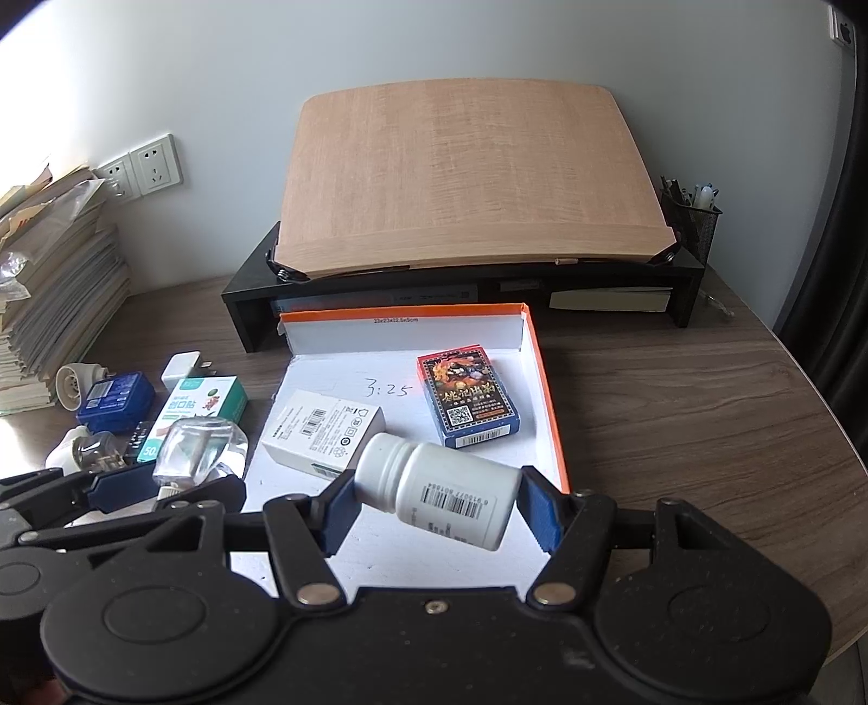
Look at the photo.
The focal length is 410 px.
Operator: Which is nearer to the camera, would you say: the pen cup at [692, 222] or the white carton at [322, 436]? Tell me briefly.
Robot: The white carton is closest.
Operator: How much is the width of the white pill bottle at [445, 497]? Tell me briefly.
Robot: roughly 2.8 cm
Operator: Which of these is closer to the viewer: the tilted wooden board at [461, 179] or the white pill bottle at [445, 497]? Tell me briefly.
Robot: The closer one is the white pill bottle.
